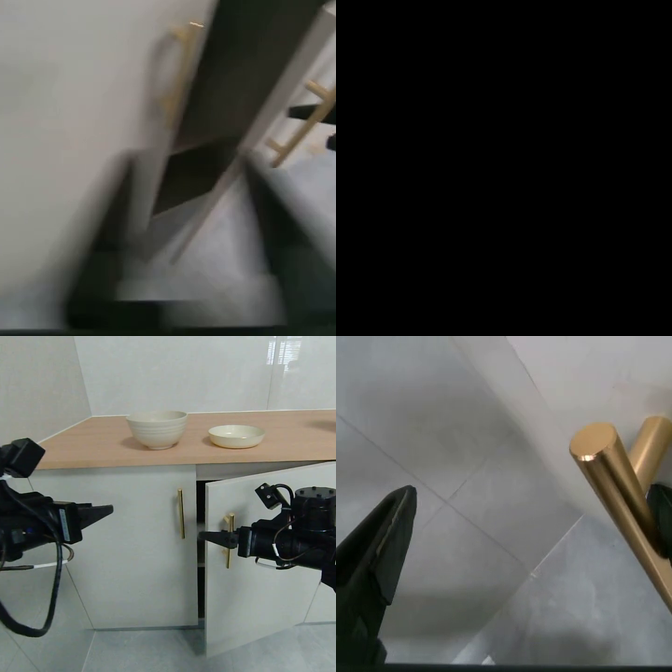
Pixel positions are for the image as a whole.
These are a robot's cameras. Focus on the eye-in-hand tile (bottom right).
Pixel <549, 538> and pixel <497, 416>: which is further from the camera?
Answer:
pixel <549, 538>
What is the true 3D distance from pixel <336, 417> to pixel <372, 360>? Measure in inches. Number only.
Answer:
4.0
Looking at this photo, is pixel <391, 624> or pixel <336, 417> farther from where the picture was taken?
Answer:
pixel <391, 624>
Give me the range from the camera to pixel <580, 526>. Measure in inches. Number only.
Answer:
33.6
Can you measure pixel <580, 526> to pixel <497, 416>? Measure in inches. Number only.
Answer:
17.2
